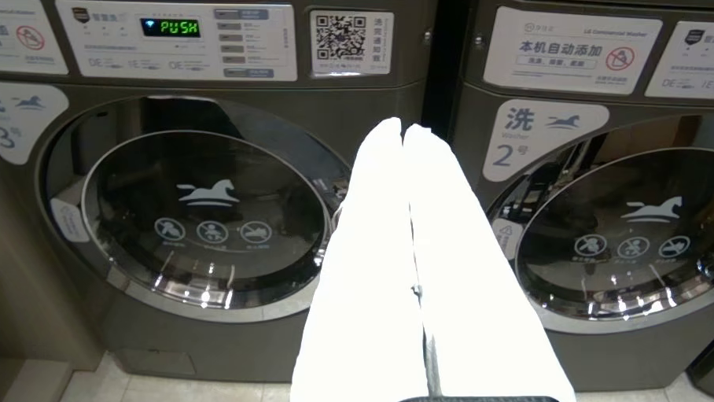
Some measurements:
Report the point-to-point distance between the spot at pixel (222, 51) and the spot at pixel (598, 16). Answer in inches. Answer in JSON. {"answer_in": 18}
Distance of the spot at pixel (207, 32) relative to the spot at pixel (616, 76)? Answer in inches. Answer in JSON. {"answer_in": 20}
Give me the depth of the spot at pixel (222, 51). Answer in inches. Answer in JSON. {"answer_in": 25}
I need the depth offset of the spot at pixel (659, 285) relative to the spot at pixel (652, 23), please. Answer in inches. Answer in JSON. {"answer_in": 16}
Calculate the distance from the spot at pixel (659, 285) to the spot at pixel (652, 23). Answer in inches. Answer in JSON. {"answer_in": 23}
